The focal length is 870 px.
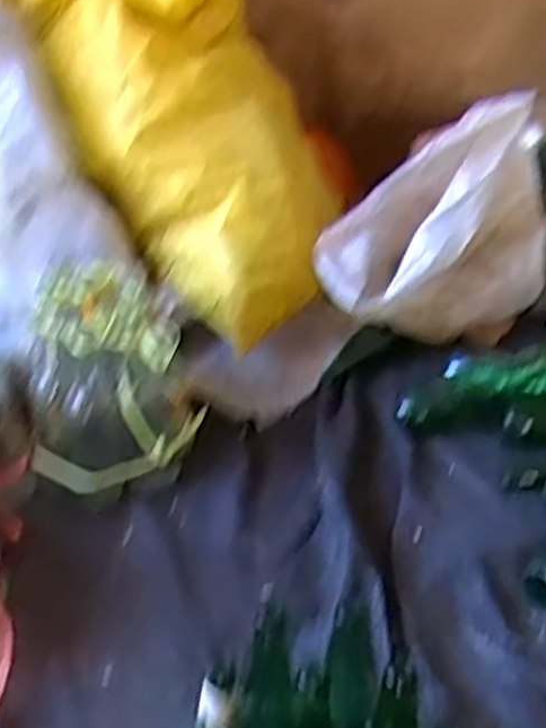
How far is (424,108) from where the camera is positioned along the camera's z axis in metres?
2.14

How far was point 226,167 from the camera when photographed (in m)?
1.38

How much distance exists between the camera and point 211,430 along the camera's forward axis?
1.24m

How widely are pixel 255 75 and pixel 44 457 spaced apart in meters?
0.67

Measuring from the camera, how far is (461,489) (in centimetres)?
120.5

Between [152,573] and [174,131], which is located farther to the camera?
[174,131]

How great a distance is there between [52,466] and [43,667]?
0.28m

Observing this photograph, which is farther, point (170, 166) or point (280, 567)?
point (170, 166)

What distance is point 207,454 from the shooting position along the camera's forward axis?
1.20m

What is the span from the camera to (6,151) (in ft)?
4.04

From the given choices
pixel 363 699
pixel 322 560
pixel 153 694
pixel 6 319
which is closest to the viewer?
pixel 363 699

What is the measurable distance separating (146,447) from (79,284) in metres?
0.24

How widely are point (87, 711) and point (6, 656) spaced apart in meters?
0.11

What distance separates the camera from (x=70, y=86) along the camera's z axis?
4.350ft

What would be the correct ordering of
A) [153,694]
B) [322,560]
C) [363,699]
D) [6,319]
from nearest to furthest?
[363,699] → [153,694] → [322,560] → [6,319]

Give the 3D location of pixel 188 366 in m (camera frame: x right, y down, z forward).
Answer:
(-0.126, 0.003, 1.307)

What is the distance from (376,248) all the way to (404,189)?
0.340 ft

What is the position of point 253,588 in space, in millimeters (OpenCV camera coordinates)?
(-24, 269, 1051)

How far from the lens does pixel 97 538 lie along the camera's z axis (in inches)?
42.68

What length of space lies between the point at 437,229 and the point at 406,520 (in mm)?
438

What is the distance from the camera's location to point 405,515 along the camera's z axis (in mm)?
1146

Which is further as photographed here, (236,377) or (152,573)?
(236,377)

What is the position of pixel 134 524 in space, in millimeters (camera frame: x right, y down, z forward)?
(-175, 203, 1103)
